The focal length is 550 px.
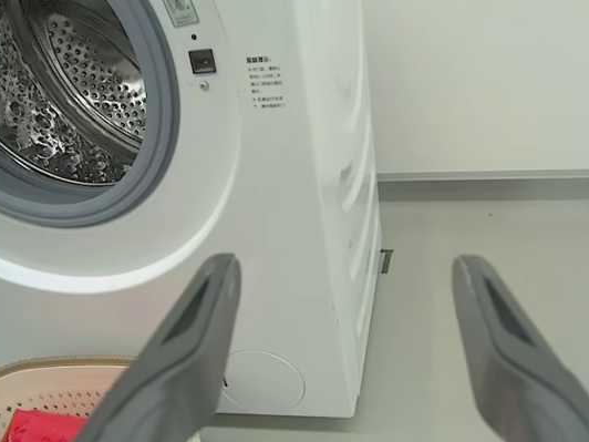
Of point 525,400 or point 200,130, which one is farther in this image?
point 200,130

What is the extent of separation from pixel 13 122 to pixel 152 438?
68.0 centimetres

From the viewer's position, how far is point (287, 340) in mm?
587

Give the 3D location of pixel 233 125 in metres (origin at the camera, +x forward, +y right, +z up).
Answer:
(0.479, -0.052, 0.083)

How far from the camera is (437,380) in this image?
27.57 inches

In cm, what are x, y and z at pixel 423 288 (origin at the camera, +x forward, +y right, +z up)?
(87.9, 21.2, -11.1)

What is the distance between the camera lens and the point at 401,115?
1050 mm

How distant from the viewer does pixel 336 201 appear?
0.554 metres

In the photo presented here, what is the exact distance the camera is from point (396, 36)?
0.977m

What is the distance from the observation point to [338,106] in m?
0.575

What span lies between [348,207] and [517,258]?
452 millimetres

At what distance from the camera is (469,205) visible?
1109 millimetres

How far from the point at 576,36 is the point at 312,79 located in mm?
680

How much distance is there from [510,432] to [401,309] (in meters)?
0.785

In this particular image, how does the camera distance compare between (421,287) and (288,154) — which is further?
(421,287)

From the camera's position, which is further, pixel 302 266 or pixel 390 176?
pixel 390 176

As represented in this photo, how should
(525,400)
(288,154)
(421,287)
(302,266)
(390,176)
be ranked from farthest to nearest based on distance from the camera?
(390,176), (421,287), (302,266), (288,154), (525,400)

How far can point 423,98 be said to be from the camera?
102.4 centimetres

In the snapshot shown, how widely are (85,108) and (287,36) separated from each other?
0.370 metres

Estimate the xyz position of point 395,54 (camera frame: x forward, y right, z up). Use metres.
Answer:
(0.994, 0.189, 0.305)

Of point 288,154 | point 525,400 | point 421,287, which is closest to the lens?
point 525,400

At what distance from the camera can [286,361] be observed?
60.3cm

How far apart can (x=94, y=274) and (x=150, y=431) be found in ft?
1.906
